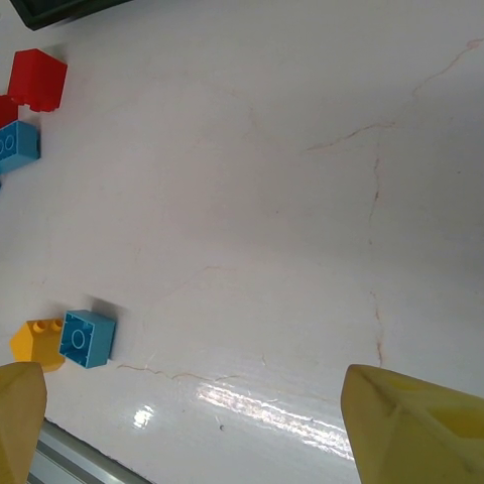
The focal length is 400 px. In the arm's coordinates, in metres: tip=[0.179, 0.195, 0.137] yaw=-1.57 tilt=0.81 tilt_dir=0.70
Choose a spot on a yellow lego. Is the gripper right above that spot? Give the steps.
Yellow lego: pixel (34, 342)
Going straight down, the gripper lands at: (335, 335)
Gap right in the picture ≈ -0.207 m
Gap up in the picture ≈ -0.016 m
Picture right, in the arm's axes = (cos(yaw), sin(yaw)) = (cos(-1.57), sin(-1.57)) = (0.001, -1.000)
Picture up, in the arm's axes = (-sin(yaw), cos(yaw)) = (1.000, 0.001)
Move = gap right × picture right + gap up × picture up = -0.207 × (0.001, -1.000) + (-0.016) × (1.000, 0.001) = (-0.016, 0.207) m
Target = tip + move = (0.179, 0.195) + (-0.016, 0.207) = (0.163, 0.402) m
Distance to move = √((-0.016)² + 0.207²) = 0.208 m
Lined up (within 0.02 m)? 0.208 ≥ 0.02, so no
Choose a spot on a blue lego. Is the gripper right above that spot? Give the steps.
Blue lego: pixel (87, 338)
Going straight down, the gripper lands at: (335, 335)
Gap right in the picture ≈ -0.161 m
Gap up in the picture ≈ -0.011 m
Picture right, in the arm's axes = (cos(yaw), sin(yaw)) = (cos(-1.57), sin(-1.57)) = (0.001, -1.000)
Picture up, in the arm's axes = (-sin(yaw), cos(yaw)) = (1.000, 0.001)
Move = gap right × picture right + gap up × picture up = -0.161 × (0.001, -1.000) + (-0.011) × (1.000, 0.001) = (-0.011, 0.161) m
Target = tip + move = (0.179, 0.195) + (-0.011, 0.161) = (0.168, 0.356) m
Distance to move = √((-0.011)² + 0.161²) = 0.161 m
Lined up (within 0.02 m)? 0.161 ≥ 0.02, so no
